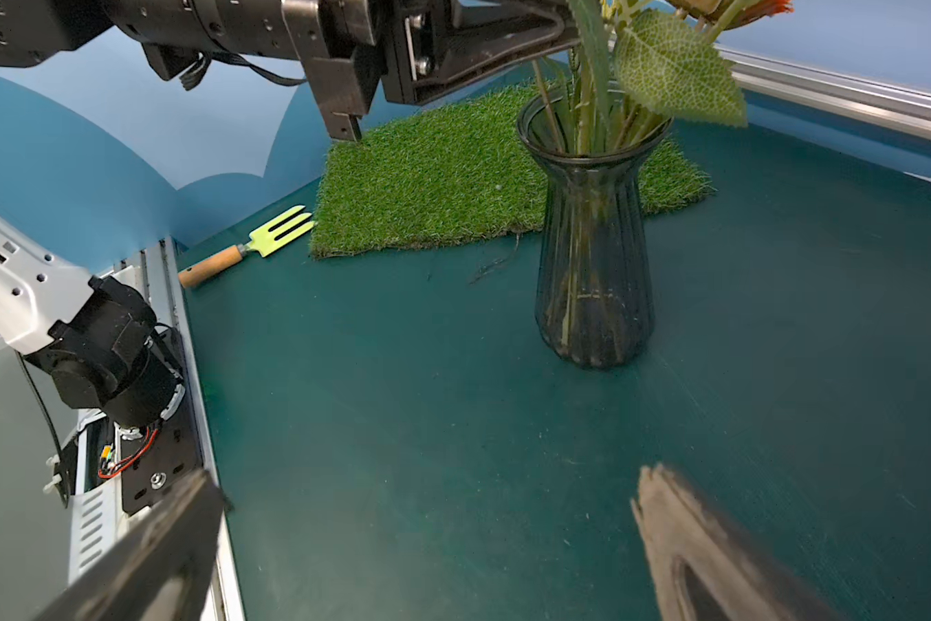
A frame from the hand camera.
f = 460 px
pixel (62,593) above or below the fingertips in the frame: below
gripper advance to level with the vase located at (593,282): 25.3 cm
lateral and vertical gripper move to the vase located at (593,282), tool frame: 13.4 cm right; 9.7 cm down
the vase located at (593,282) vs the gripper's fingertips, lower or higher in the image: higher
